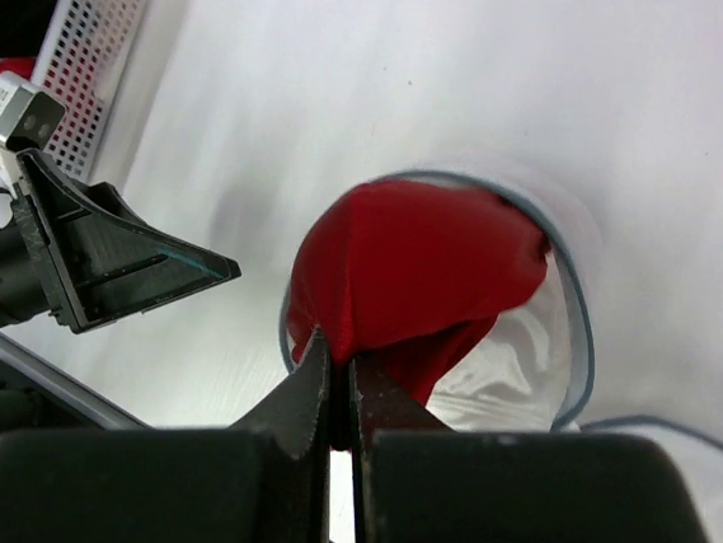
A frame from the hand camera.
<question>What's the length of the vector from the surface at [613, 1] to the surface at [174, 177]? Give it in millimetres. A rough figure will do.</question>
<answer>397 mm</answer>
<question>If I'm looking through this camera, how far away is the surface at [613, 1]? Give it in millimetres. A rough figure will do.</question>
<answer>348 mm</answer>
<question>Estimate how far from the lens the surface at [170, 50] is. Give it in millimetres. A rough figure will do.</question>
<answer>530 mm</answer>
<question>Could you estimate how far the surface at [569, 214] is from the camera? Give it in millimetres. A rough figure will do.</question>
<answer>327 mm</answer>
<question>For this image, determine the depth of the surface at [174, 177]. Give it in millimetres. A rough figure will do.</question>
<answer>484 mm</answer>
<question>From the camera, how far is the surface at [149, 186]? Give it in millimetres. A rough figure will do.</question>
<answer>495 mm</answer>
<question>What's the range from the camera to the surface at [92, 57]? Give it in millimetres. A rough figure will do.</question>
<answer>501 mm</answer>
